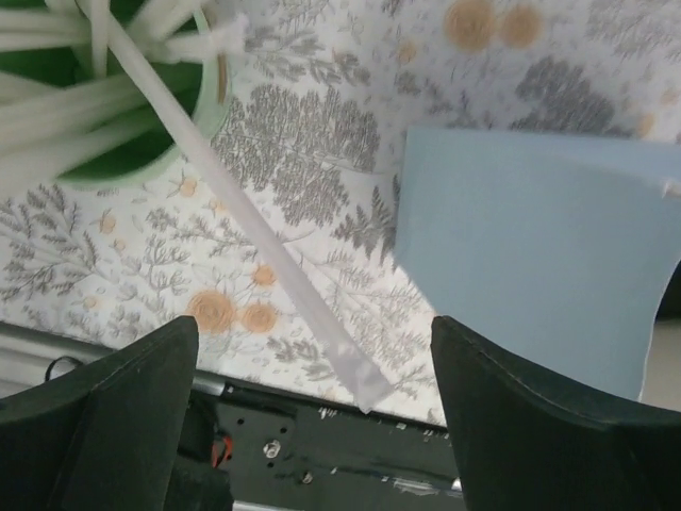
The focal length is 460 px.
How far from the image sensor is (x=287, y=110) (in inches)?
13.58

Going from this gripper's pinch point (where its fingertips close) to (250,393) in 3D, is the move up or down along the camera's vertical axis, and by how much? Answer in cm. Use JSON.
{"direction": "down", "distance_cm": 10.4}

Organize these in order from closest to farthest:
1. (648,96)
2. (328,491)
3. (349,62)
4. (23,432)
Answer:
(23,432) < (349,62) < (648,96) < (328,491)

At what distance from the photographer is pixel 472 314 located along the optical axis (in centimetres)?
24.8

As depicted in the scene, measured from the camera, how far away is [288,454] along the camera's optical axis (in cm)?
43.1

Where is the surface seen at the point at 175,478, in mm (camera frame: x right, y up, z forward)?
(-106, -143, 287)

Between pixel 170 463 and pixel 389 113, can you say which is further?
pixel 389 113

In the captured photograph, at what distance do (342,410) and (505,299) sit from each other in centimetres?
26.3

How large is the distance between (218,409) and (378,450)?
162mm

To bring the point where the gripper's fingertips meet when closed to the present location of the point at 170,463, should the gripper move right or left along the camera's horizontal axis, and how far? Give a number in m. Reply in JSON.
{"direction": "left", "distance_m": 0.037}

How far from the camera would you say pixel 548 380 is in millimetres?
92

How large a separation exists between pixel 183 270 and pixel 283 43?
0.628 ft

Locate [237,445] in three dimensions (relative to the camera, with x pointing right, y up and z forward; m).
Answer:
(-0.096, -0.178, 0.422)

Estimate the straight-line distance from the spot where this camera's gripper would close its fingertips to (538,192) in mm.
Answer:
110

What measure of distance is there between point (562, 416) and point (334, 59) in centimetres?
32.1

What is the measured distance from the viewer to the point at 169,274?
1.204 ft

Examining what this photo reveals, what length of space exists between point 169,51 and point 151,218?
0.178 m

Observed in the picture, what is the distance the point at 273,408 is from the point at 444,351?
31.3 centimetres

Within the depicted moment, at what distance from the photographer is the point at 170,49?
0.200 meters

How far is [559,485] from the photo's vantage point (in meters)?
0.072

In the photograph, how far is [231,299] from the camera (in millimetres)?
382

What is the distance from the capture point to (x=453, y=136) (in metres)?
0.279

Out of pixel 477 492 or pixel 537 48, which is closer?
pixel 477 492

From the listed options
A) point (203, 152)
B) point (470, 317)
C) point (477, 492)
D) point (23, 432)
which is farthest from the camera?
point (470, 317)

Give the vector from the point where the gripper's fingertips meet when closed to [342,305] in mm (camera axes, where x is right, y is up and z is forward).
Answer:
(9, -23, 252)

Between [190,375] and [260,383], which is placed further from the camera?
[260,383]

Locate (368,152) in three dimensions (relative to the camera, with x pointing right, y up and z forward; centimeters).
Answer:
(2.2, 8.1, 36.5)
